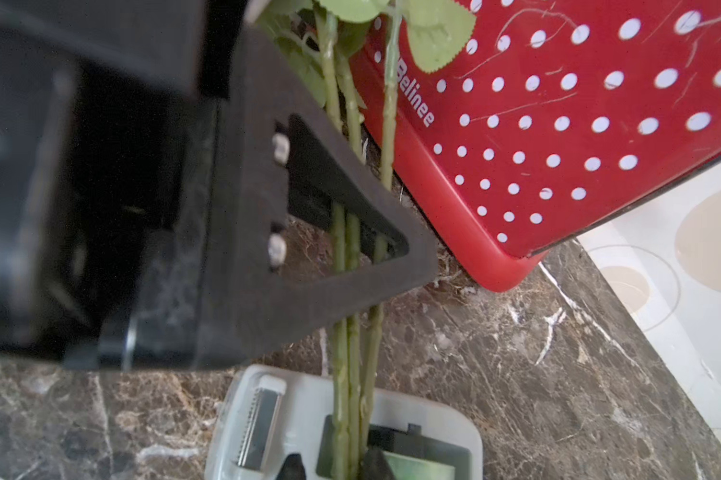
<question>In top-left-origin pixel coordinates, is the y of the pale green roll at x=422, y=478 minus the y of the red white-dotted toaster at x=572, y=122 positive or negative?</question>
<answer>positive</answer>
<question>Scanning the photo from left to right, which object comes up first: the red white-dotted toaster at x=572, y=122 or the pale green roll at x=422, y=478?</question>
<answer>the pale green roll</answer>
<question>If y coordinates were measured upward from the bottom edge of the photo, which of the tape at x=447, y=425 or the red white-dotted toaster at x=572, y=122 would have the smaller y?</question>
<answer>the tape</answer>
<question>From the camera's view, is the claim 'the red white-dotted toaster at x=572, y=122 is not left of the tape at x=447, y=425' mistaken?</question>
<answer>no</answer>
